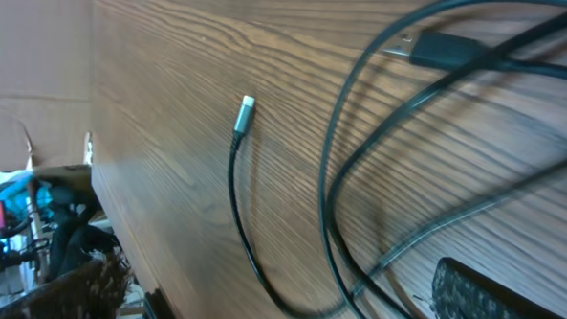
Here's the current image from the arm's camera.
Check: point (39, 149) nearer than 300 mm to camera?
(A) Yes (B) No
(B)
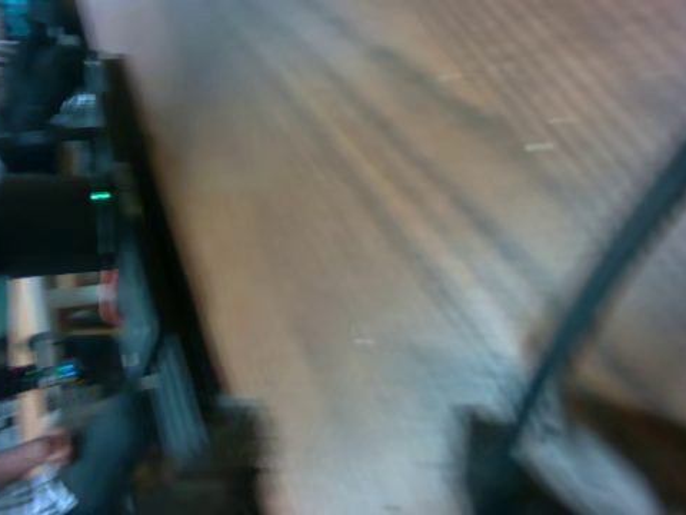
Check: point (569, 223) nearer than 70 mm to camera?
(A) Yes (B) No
(B)
